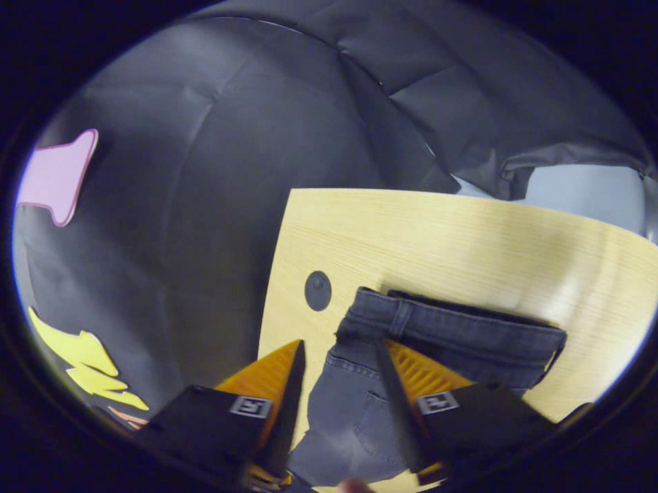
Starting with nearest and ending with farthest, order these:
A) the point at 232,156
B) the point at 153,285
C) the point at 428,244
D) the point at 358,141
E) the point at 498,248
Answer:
the point at 498,248
the point at 428,244
the point at 153,285
the point at 232,156
the point at 358,141

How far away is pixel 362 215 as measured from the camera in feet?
0.780

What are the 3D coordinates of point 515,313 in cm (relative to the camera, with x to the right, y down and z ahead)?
(13.0, 5.3, 10.4)

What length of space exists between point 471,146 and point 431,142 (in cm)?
15.9

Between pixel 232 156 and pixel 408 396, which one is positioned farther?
pixel 232 156

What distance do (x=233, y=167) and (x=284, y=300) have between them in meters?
0.266

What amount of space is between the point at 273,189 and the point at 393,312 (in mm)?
313

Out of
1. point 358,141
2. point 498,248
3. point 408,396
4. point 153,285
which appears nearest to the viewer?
point 408,396

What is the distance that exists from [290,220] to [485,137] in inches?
27.53

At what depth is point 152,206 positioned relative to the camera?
0.796ft

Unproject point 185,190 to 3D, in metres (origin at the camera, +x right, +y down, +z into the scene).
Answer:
(-0.222, -0.100, 0.275)

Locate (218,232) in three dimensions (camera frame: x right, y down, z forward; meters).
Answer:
(-0.182, -0.027, 0.327)

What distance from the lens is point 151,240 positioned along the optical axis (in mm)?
249

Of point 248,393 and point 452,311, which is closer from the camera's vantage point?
point 248,393

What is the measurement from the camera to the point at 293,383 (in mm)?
87

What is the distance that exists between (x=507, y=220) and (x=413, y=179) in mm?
616

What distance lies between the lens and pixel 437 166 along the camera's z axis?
0.704 m

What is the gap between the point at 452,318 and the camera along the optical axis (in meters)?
0.128

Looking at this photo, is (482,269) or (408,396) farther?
(482,269)

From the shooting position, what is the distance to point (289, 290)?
13.44 inches

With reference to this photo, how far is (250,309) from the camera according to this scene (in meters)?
0.391

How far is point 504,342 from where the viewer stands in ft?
0.311

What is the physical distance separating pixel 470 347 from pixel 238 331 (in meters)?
0.401
